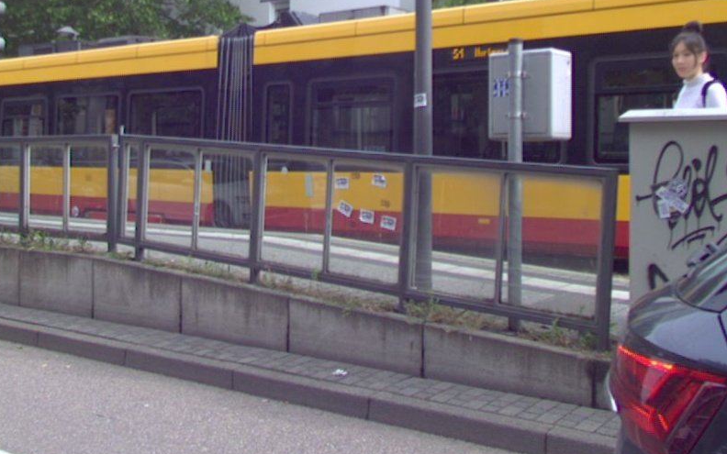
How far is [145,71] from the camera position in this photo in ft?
49.4

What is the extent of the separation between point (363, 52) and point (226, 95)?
2.69 meters

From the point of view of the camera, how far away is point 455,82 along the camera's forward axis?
561 inches

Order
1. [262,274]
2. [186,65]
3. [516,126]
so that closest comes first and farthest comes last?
[516,126]
[262,274]
[186,65]

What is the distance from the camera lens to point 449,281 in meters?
6.21

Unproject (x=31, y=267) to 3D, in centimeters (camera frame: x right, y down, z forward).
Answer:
(-280, 34, 753)

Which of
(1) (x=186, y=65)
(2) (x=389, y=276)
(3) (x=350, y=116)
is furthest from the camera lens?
(3) (x=350, y=116)

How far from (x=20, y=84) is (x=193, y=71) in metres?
4.73

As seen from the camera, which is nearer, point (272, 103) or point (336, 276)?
point (336, 276)

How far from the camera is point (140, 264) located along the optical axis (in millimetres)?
6811

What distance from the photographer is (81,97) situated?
1592cm

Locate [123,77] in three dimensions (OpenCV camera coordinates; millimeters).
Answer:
(-4155, -2504, 15398)

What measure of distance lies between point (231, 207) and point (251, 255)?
6.97 m

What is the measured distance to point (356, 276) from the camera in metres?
5.82

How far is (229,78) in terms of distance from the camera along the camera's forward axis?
14.2 meters

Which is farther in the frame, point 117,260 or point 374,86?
point 374,86

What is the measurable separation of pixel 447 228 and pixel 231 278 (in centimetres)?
597

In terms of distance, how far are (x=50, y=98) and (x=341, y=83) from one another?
6958mm

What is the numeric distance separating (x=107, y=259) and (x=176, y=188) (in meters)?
7.73

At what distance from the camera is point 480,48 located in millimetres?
11714

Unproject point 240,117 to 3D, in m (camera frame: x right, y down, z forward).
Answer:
(-1.88, -1.63, 13.95)

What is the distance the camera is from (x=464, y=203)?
467 inches

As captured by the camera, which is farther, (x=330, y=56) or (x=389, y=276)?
(x=330, y=56)
